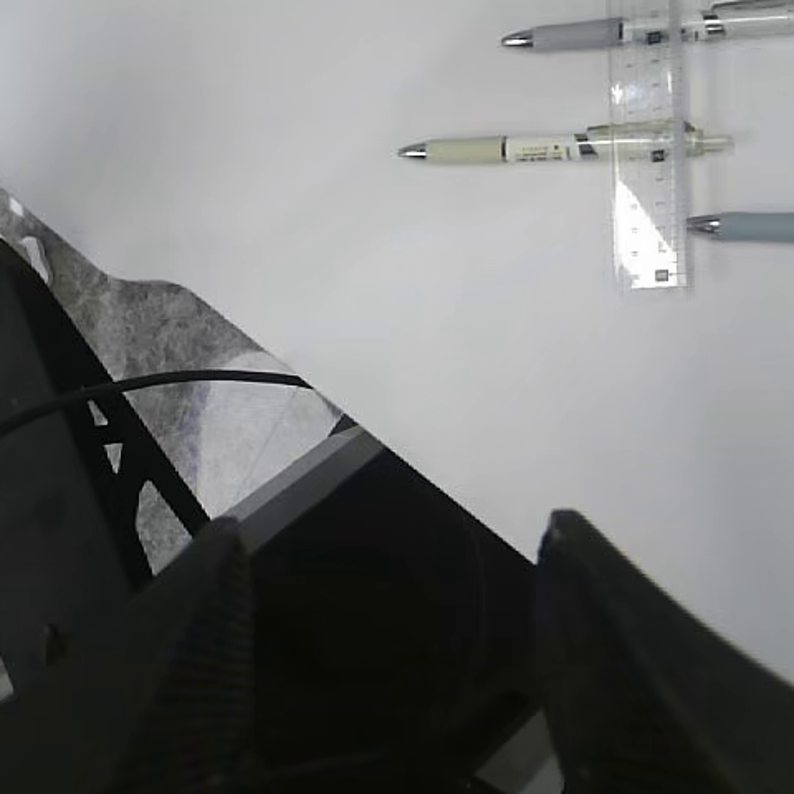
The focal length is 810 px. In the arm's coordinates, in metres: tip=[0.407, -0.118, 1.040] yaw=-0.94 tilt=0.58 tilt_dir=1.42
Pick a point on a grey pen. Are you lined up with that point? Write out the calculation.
Grey pen: pixel (730, 227)
Spot straight below the gripper: (623, 409)
Offset right in the image ~ 0.042 m
Offset up in the image ~ 0.077 m
Image right, in the arm's axes = (cos(yaw), sin(yaw)) = (cos(-0.94), sin(-0.94)) = (0.590, -0.808)
Image up, in the arm's axes = (-sin(yaw), cos(yaw)) = (0.808, 0.590)
Move = offset right * image right + offset up * image up = 0.042 * (0.590, -0.808) + 0.077 * (0.808, 0.590) = (0.087, 0.011) m
Goal = tip + move = (0.407, -0.118) + (0.087, 0.011) = (0.494, -0.107) m
Length of the move = sqrt(0.087**2 + 0.011**2) = 0.088 m
Lined up (within 0.02 m)? 0.088 >= 0.02, so no
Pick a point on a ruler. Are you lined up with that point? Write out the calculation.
Ruler: pixel (649, 210)
Spot straight below the gripper: (623, 409)
Offset right in the image ~ 0.010 m
Offset up in the image ~ 0.085 m
Image right, in the arm's axes = (cos(yaw), sin(yaw)) = (cos(-0.94), sin(-0.94)) = (0.590, -0.808)
Image up, in the arm's axes = (-sin(yaw), cos(yaw)) = (0.808, 0.590)
Move = offset right * image right + offset up * image up = 0.010 * (0.590, -0.808) + 0.085 * (0.808, 0.590) = (0.075, 0.042) m
Goal = tip + move = (0.407, -0.118) + (0.075, 0.042) = (0.482, -0.076) m
Length of the move = sqrt(0.075**2 + 0.042**2) = 0.086 m
Lined up (within 0.02 m)? 0.086 >= 0.02, so no
